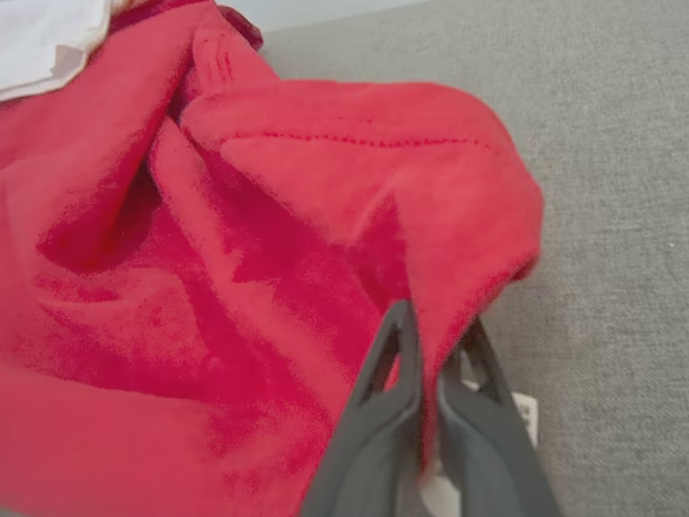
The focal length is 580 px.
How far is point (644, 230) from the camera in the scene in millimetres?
153

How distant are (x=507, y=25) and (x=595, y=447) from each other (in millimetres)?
228

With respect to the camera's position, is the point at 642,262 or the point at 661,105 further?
the point at 661,105

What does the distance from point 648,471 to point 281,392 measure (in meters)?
0.090

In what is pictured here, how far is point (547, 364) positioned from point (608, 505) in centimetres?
3.7

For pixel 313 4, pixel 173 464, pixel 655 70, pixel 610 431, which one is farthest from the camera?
pixel 313 4

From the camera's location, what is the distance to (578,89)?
0.702ft

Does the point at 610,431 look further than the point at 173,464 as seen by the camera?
No

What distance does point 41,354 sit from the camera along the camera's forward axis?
0.188 meters

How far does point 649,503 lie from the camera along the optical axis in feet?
0.345

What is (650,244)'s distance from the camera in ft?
0.491

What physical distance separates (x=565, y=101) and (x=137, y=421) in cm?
17.7

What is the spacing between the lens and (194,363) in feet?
0.552

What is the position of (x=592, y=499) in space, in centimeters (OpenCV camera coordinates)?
(5.1, 5.0, 11.0)

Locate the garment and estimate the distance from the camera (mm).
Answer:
(109, 304), 183 mm

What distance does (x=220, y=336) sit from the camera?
17.1 cm

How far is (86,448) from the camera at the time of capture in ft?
0.507

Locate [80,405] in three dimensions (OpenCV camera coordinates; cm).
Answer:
(-6.8, 3.9, 16.3)

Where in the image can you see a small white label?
(526,413)
